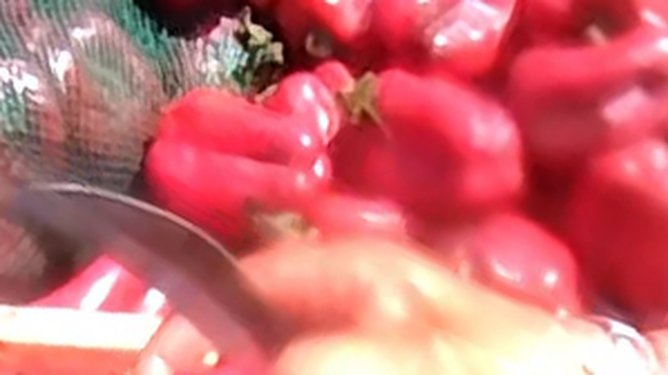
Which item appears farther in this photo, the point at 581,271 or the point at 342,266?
the point at 581,271

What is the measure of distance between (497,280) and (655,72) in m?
0.17

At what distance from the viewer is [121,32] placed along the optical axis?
800 millimetres

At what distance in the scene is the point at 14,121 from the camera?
0.73m

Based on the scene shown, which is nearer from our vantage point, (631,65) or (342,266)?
(342,266)

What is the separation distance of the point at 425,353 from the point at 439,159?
0.45 m

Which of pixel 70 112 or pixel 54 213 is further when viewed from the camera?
pixel 70 112

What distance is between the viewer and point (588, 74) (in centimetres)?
77.1

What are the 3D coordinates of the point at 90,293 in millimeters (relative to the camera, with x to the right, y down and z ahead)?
(-148, 65, 772)

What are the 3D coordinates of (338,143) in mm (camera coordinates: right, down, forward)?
(3, -27, 794)

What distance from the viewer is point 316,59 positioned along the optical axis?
0.88 metres

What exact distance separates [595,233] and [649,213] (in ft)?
0.10

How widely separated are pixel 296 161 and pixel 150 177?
0.09 m

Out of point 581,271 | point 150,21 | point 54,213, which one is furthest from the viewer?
point 150,21

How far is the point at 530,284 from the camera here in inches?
28.31

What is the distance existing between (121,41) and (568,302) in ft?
1.04

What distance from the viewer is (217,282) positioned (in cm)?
33.6

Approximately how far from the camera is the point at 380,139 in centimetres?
78.1

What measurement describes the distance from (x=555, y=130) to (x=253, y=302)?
44.3 centimetres

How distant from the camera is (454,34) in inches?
33.12

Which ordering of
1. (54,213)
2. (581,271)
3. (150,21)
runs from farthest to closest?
(150,21) → (581,271) → (54,213)

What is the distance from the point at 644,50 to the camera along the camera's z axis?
2.554ft

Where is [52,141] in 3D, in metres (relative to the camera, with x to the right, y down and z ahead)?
(-0.166, -0.027, 0.746)
